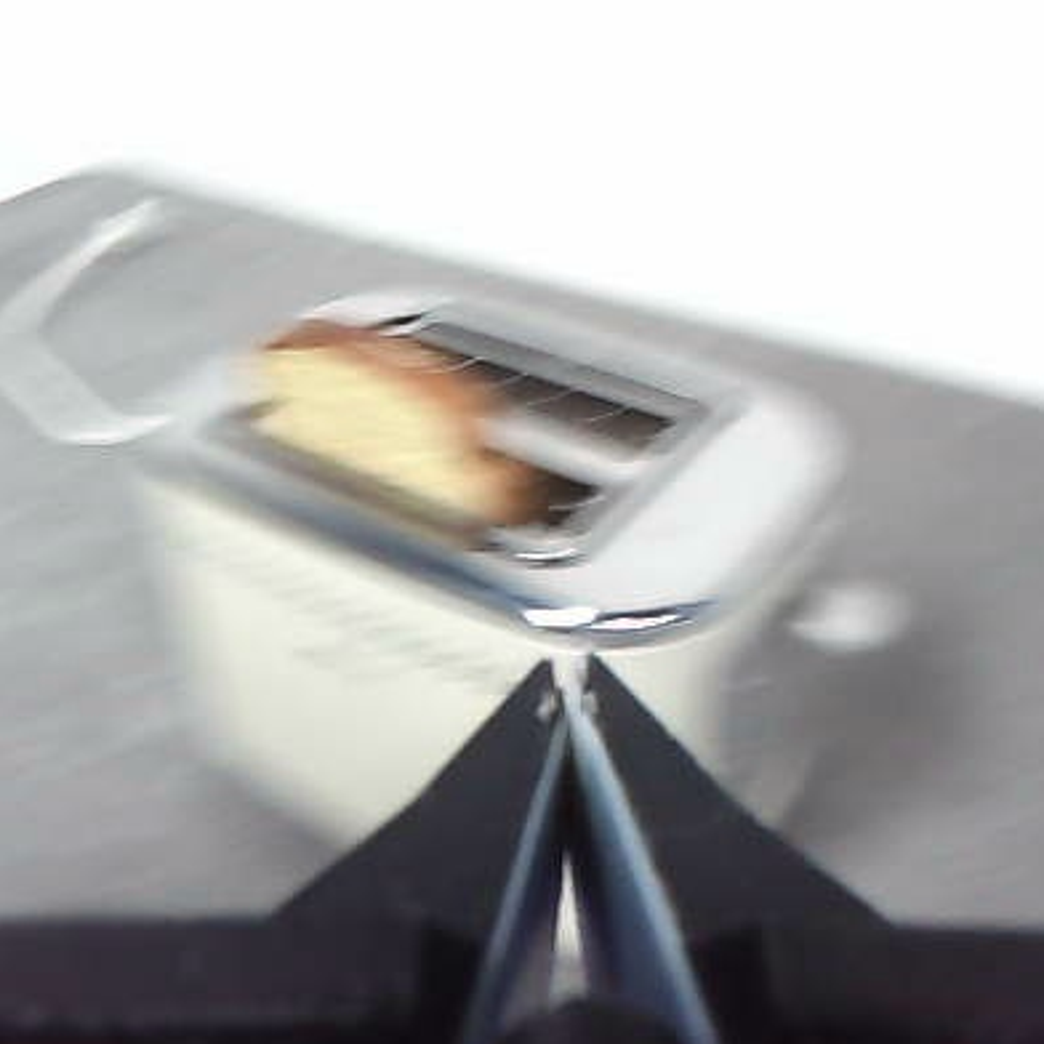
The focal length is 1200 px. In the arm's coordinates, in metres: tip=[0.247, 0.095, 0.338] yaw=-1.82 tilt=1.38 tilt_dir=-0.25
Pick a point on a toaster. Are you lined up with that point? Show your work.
Toaster: at (350, 632)
Spot straight below the gripper: below the image
Offset right in the image ≈ -0.073 m
Offset up in the image ≈ 0.234 m
Image right, in the arm's axes = (cos(yaw), sin(yaw)) = (cos(-1.82), sin(-1.82)) = (-0.247, -0.969)
Image up, in the arm's axes = (-sin(yaw), cos(yaw)) = (0.969, -0.247)
Move = offset right × image right + offset up × image up = -0.073 × (-0.247, -0.969) + 0.234 × (0.969, -0.247) = (0.245, 0.013) m
New position = tip + move = (0.247, 0.095) + (0.245, 0.013) = (0.492, 0.108) m
Distance to move = √(0.245² + 0.013²) = 0.245 m
Lined up (within 0.02 m)? 0.245 ≥ 0.02, so no
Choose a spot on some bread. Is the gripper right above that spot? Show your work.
Bread: at (384, 408)
Spot straight below the gripper: below the image
Offset right in the image ≈ -0.060 m
Offset up in the image ≈ 0.258 m
Image right, in the arm's axes = (cos(yaw), sin(yaw)) = (cos(-1.82), sin(-1.82)) = (-0.247, -0.969)
Image up, in the arm's axes = (-sin(yaw), cos(yaw)) = (0.969, -0.247)
Move = offset right × image right + offset up × image up = -0.060 × (-0.247, -0.969) + 0.258 × (0.969, -0.247) = (0.265, -0.006) m
New position = tip + move = (0.247, 0.095) + (0.265, -0.006) = (0.512, 0.089) m
Distance to move = √(0.265² + (-0.006)²) = 0.265 m
Lined up (within 0.02 m)? 0.265 ≥ 0.02, so no
